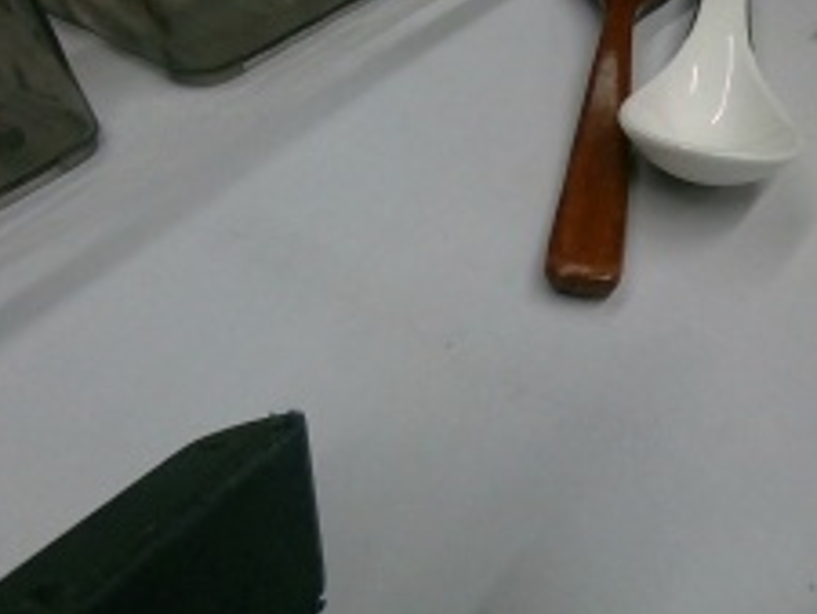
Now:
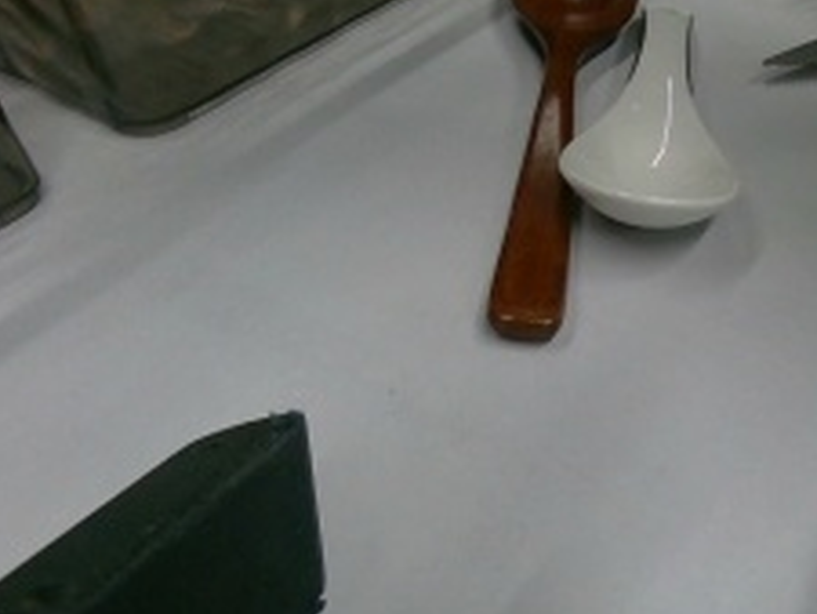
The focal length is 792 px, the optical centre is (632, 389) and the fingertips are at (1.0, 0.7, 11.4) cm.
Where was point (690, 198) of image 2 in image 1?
[753, 154]
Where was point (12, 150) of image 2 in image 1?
[73, 97]
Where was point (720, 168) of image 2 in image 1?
[783, 125]
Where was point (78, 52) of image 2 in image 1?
out of view
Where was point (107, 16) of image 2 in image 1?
out of view
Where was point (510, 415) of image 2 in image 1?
[567, 371]
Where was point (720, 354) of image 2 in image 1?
[781, 315]
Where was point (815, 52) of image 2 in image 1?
out of view
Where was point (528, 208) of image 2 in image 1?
[585, 162]
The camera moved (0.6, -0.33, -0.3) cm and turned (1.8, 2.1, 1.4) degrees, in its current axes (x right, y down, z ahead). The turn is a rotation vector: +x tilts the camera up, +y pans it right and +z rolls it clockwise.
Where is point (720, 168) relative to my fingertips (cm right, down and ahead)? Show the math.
Match in image 1: (783, 125)
Lens distortion: small
Without the rotation = (783, 125) rotated by (-1.8, -2.1, -1.4) degrees = (746, 151)
Shift in x = 746 - 720 = 26 px
Pixels from centre = 746 - 632 = 114 px
Depth = (focal length * move right - pixels from centre * move ahead) / shift = (792 * 0.6 - 114 * (-0.3)) / 26 = (475.2 - (-34.2)) / 26 = 509.4 / 26 = 19.6 cm
Right of the camera = (x - centre x) * depth / focal length = (720 - 632) * 19.6 / 792 = 2.2 cm
Down from the camera = (y - centre y) * depth / focal length = (168 - 389) * 19.6 / 792 = -5.5 cm
From the fingertips = (right, down, depth) - fingertips = (2.2, -5.5, 19.6) - (1.0, 0.7, 11.4) = (1.2, -6.2, 8.2) cm
Between the fingers? no
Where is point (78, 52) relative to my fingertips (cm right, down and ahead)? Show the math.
Match in image 1: out of view, so can't triangulate
Depth by eye ≈ 18.2 cm
Right of the camera ≈ -12.9 cm
Down from the camera ≈ -7.8 cm
From the fingertips = (right, down, depth) - fingertips = (-12.9, -7.8, 18.2) - (1.0, 0.7, 11.4) = (-13.9, -8.5, 6.8) cm
Between the fingers? no
